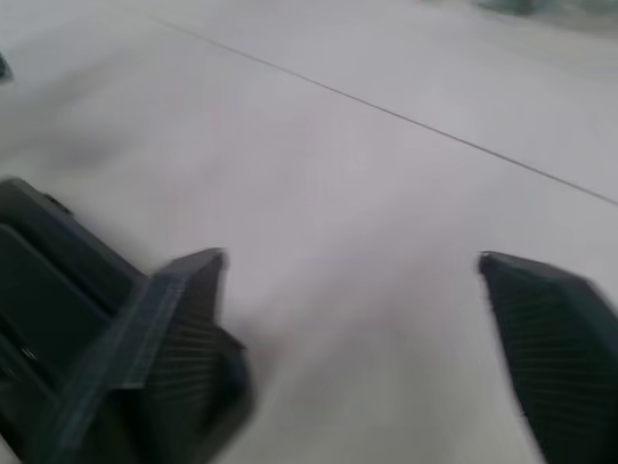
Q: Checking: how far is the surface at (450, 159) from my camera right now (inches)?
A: 11.1 inches
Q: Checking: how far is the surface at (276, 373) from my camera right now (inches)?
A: 7.4 inches
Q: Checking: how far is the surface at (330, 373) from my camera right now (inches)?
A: 7.3 inches
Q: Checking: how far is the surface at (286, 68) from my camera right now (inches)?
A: 14.7 inches
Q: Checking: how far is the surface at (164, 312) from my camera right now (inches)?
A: 2.6 inches
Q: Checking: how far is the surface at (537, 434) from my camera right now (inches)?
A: 3.1 inches
